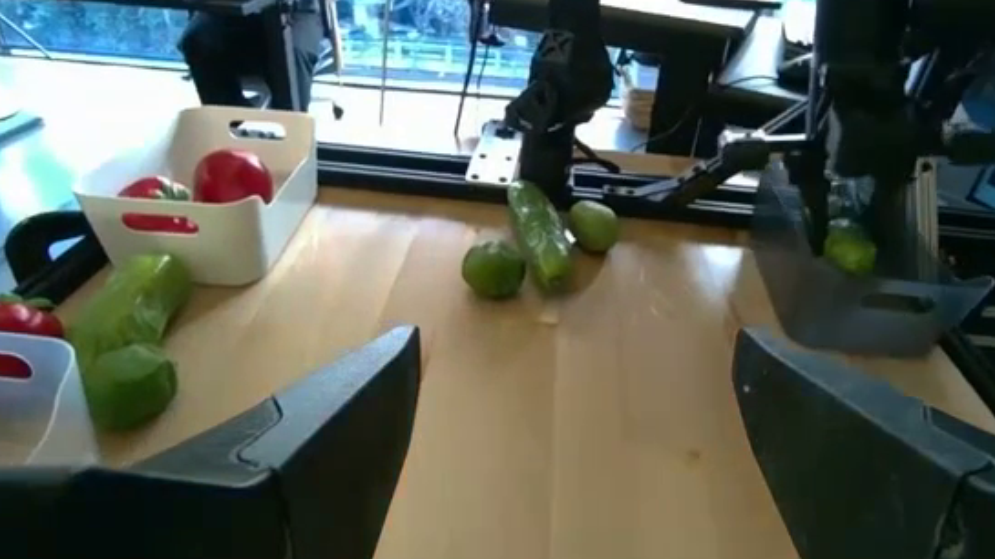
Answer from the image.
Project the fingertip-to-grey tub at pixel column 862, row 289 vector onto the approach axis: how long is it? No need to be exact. 0.31 m
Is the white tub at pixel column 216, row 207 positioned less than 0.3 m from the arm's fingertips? no
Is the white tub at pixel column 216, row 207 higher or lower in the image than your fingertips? higher
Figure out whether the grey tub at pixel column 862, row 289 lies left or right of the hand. right
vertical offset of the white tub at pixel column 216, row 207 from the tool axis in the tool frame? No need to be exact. down by 0.07 m
